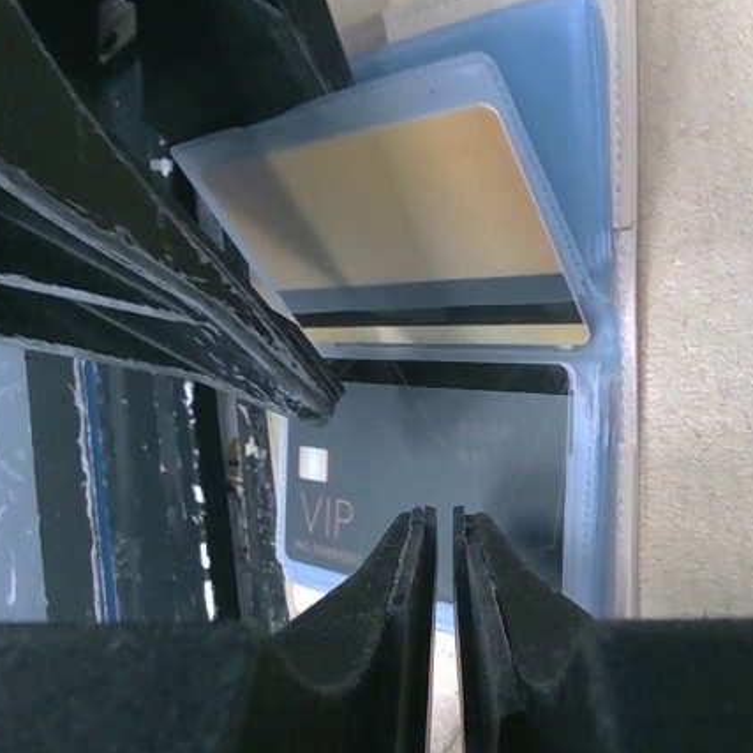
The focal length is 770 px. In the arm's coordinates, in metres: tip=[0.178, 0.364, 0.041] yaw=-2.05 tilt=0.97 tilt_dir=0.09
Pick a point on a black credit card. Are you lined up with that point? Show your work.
Black credit card: pixel (443, 436)
Spot straight below the gripper: (533, 533)
Gap right in the image ≈ -0.016 m
Gap up in the image ≈ 0.022 m
Image right, in the arm's axes = (cos(yaw), sin(yaw)) = (cos(-2.05), sin(-2.05)) = (-0.461, -0.887)
Image up, in the arm's axes = (-sin(yaw), cos(yaw)) = (0.887, -0.461)
Move = gap right · image right + gap up · image up = -0.016 · (-0.461, -0.887) + 0.022 · (0.887, -0.461) = (0.027, 0.004) m
Target = tip + move = (0.178, 0.364) + (0.027, 0.004) = (0.205, 0.368) m
Distance to move = √(0.027² + 0.004²) = 0.027 m
Lined up (within 0.02 m)? 0.027 ≥ 0.02, so no
